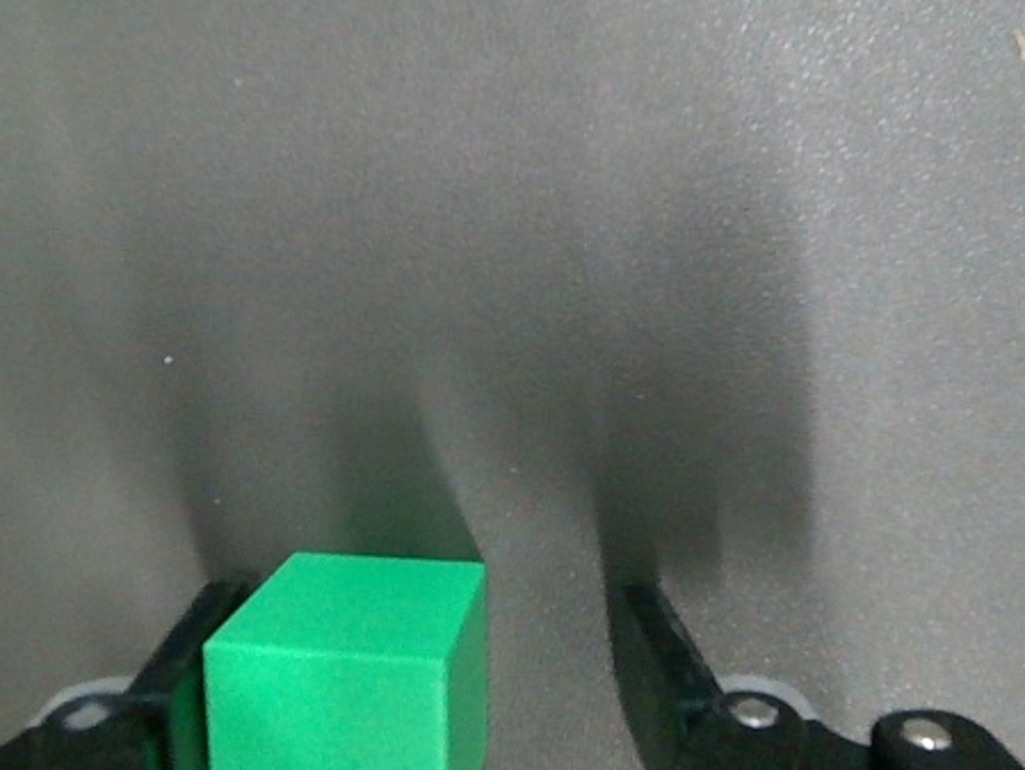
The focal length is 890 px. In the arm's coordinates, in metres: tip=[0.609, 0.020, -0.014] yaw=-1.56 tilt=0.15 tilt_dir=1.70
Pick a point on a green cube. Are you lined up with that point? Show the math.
Green cube: pixel (345, 716)
Going straight down, the gripper lands at: (437, 657)
Gap right in the picture ≈ -0.004 m
Gap up in the picture ≈ 0.013 m (measured in the arm's xy plane; from this camera angle, the point appears below the landing spot)
Picture right, in the arm's axes = (cos(yaw), sin(yaw)) = (cos(-1.56), sin(-1.56)) = (0.011, -1.000)
Picture up, in the arm's axes = (-sin(yaw), cos(yaw)) = (1.000, 0.011)
Move = gap right × picture right + gap up × picture up = -0.004 × (0.011, -1.000) + 0.013 × (1.000, 0.011) = (0.013, 0.004) m
Target = tip + move = (0.609, 0.020) + (0.013, 0.004) = (0.622, 0.024) m
Length of the move = √(0.013² + 0.004²) = 0.014 m
Lined up (within 0.02 m)? 0.014 < 0.02, so yes
